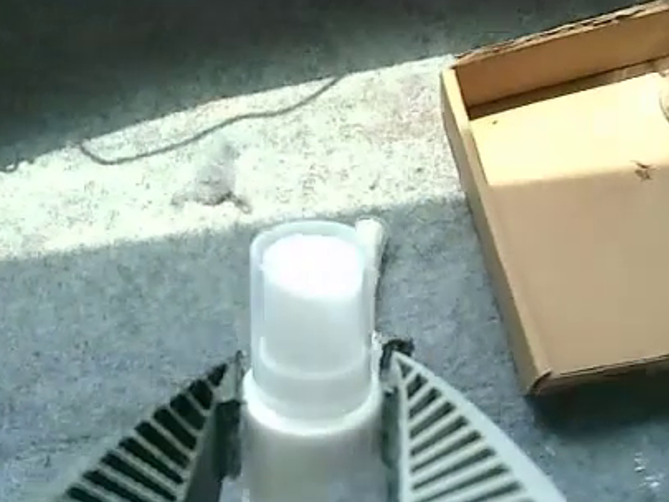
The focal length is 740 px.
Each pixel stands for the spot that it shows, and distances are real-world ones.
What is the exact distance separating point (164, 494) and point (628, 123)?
33.1 cm

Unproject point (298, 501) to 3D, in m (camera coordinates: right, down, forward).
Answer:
(-0.006, 0.044, 0.130)

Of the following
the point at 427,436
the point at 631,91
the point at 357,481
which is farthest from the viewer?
the point at 631,91

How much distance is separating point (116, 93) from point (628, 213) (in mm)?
274

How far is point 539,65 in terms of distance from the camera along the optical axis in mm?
363

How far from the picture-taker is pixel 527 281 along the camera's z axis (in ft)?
1.159

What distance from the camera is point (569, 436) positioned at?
33.2 centimetres

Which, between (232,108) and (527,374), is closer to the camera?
(527,374)

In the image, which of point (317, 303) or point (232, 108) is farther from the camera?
point (232, 108)

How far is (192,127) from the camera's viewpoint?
0.402m

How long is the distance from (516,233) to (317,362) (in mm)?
261

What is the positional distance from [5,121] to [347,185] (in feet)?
0.666

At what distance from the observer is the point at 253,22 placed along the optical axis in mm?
418

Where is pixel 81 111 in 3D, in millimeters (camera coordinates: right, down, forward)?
(-143, -79, 414)

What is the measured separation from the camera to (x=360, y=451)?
12.7 cm

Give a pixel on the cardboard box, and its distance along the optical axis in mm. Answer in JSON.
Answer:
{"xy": [605, 205], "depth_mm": 361}

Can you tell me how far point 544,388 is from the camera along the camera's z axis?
32.2 centimetres

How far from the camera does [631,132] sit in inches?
14.57
